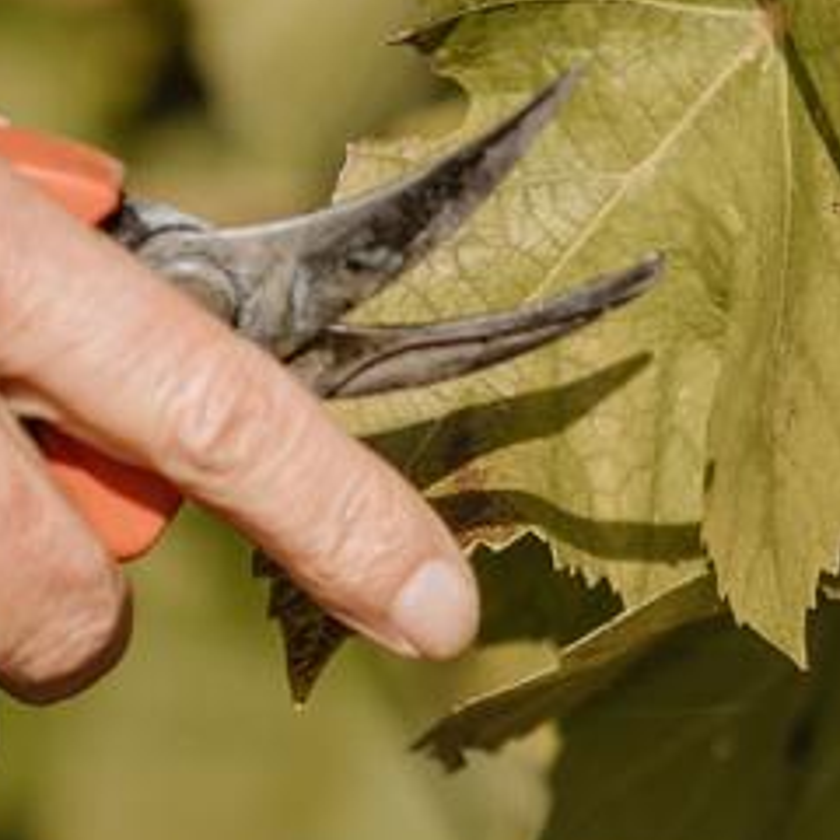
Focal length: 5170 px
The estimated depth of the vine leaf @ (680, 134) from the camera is 67.0 cm.
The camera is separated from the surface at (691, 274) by 67.1 cm.
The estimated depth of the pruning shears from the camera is 65.6 cm.
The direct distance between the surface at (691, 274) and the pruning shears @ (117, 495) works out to 8.0 cm.
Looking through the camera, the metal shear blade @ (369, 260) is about 65.5 cm away.
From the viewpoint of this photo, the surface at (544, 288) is 66.6 cm away.
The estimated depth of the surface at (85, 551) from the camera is 64.4 cm.
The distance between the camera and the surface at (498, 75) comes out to 67.4 cm.
